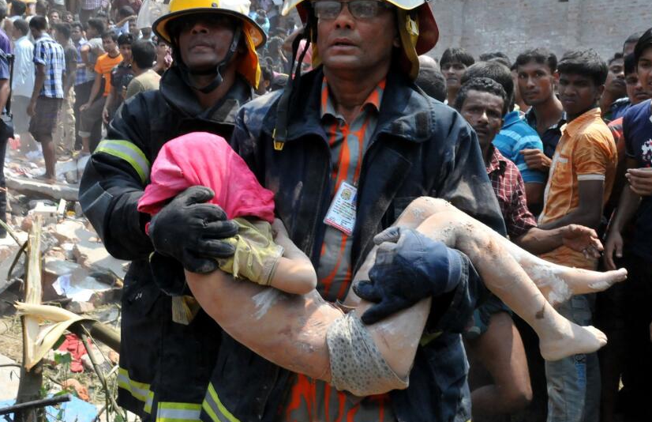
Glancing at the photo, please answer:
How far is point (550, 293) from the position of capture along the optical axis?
2120mm

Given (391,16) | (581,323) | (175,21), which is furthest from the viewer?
(581,323)

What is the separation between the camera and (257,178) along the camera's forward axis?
225 cm

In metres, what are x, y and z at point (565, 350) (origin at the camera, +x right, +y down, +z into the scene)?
(0.61, 0.36, 2.10)

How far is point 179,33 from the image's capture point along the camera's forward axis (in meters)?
2.81

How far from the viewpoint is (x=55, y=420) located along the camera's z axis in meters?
3.61

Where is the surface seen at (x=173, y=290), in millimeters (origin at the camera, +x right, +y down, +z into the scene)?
(-425, 220, 2228)

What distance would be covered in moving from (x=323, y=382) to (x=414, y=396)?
9.4 inches

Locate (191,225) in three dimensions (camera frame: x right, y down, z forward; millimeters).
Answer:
(-316, 34, 1877)

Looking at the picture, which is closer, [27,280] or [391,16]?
[391,16]

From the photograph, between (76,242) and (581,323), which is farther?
(76,242)

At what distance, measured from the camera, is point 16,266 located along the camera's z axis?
7276 millimetres

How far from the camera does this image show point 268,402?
7.00ft

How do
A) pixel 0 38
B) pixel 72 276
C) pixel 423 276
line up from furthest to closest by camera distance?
pixel 0 38 → pixel 72 276 → pixel 423 276

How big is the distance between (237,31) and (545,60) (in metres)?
2.53

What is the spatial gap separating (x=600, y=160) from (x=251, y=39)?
2.03m

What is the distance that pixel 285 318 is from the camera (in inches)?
76.1

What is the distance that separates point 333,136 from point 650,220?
8.17 ft

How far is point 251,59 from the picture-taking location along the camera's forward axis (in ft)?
9.39

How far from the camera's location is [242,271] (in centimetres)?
192

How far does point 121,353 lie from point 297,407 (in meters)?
0.89

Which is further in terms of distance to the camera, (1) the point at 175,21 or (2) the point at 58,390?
(2) the point at 58,390

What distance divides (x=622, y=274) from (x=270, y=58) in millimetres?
14718
